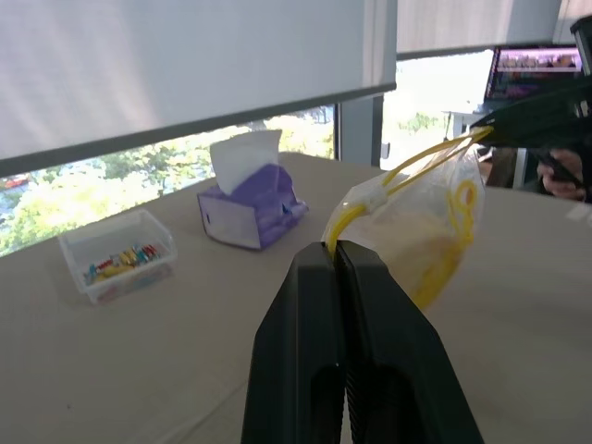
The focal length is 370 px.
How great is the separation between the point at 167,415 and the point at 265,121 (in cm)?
83.8

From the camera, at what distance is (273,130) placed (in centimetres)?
46.7

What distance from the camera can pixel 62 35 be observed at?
23.87 inches

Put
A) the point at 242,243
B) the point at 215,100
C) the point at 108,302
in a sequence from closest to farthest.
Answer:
the point at 108,302
the point at 242,243
the point at 215,100

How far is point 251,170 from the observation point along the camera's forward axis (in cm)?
45.2

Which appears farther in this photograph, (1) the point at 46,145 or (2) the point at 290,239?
(1) the point at 46,145

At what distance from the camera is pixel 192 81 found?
2.536ft

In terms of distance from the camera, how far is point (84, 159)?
690mm

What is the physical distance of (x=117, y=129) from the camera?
2.324 feet

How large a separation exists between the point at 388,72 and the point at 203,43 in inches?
26.74

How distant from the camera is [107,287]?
36.2cm

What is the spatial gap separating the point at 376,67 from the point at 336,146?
36.7 cm

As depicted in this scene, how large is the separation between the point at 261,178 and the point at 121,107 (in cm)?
42.3

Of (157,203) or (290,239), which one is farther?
(157,203)

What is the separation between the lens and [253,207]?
409mm

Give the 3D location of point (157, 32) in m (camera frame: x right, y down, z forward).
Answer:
(-0.265, -0.373, 0.696)

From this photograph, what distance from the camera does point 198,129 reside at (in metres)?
0.81

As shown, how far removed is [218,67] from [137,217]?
492 millimetres

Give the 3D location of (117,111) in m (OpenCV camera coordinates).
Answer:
(-0.342, -0.221, 0.700)

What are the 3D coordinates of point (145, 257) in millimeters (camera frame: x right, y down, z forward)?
(-169, 36, 412)

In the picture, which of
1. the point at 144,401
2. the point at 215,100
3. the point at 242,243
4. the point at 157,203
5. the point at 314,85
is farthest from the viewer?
the point at 314,85

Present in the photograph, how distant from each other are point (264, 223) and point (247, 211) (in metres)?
0.02

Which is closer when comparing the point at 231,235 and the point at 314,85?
the point at 231,235
